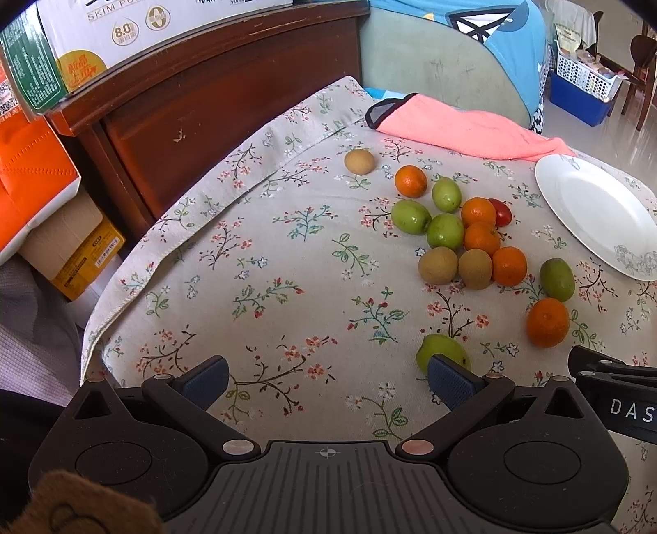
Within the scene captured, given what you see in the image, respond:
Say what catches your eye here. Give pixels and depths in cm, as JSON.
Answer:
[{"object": "dark wooden headboard", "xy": [205, 95], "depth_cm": 25.9}]

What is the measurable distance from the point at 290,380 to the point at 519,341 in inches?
6.31

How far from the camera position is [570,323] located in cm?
18.3

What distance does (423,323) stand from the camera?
20.3cm

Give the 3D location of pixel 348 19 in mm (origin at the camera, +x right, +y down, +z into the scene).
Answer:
(30, -427, 359)

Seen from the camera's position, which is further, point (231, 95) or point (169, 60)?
point (231, 95)

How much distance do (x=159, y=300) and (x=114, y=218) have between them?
9.62 inches

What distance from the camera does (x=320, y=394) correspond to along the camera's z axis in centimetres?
18.3

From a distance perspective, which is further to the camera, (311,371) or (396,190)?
(396,190)

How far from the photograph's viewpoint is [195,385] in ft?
0.340

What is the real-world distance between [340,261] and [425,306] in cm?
7.5

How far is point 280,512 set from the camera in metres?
0.042

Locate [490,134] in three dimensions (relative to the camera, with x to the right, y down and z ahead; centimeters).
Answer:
(19.9, -18.6, 30.9)

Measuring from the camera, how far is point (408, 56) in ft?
1.334

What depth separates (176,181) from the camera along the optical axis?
0.940 ft

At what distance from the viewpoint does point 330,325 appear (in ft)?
0.689

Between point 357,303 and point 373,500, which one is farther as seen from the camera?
point 357,303

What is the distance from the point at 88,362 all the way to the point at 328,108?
41.6cm
